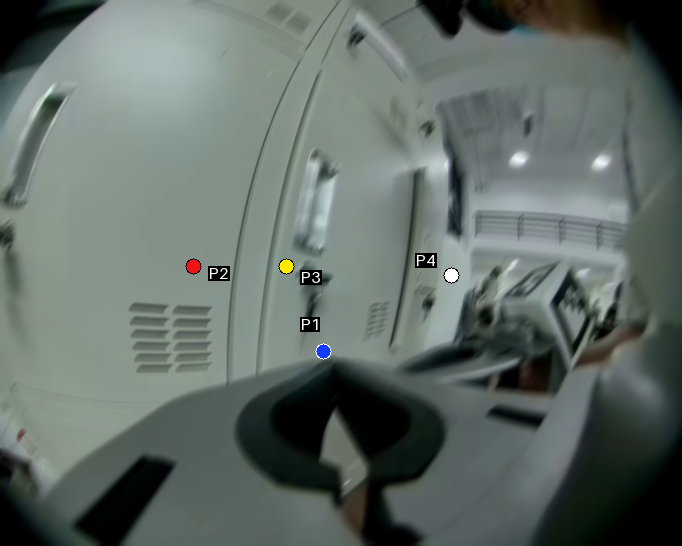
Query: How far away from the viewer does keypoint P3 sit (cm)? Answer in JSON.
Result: {"value_cm": 16.4}
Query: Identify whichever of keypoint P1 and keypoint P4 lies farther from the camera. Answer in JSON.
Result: {"value": "keypoint P4"}
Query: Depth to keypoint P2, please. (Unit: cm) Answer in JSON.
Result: {"value_cm": 11.2}
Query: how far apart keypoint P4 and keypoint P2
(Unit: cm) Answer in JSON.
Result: {"value_cm": 69.9}
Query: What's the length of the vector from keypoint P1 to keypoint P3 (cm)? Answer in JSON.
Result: {"value_cm": 12.6}
